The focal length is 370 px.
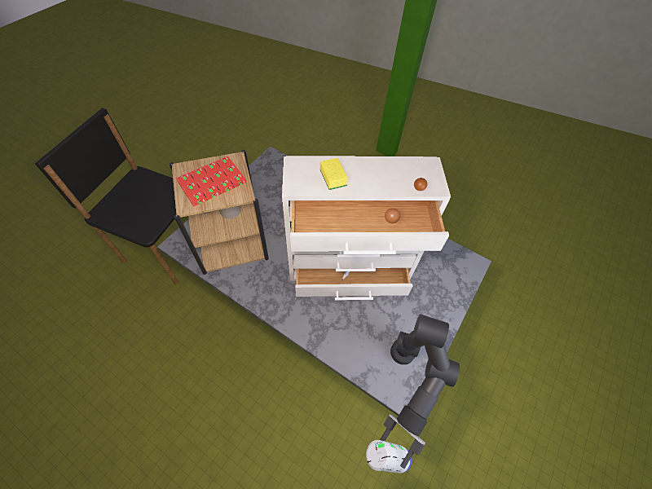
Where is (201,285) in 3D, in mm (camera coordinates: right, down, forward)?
(-753, 249, 2220)

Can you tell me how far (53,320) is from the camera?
6.786 feet

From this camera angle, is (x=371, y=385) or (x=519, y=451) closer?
(x=371, y=385)

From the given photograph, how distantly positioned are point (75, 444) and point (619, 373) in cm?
283.4

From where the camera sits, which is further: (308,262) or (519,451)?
(519,451)

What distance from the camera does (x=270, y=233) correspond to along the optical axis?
5.352 ft

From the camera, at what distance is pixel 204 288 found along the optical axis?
2209mm

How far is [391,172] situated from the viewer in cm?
113.5

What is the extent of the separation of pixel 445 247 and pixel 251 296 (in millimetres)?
864

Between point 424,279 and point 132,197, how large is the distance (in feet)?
5.183

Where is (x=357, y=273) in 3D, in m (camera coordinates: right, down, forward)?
(0.130, 0.119, 1.514)

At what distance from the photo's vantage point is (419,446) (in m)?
0.948

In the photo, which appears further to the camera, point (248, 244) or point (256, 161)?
point (256, 161)

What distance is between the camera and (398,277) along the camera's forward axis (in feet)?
4.955

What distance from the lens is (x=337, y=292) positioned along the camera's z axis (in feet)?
4.648

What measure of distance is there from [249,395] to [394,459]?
1.138 meters

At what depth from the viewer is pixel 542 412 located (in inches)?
74.65
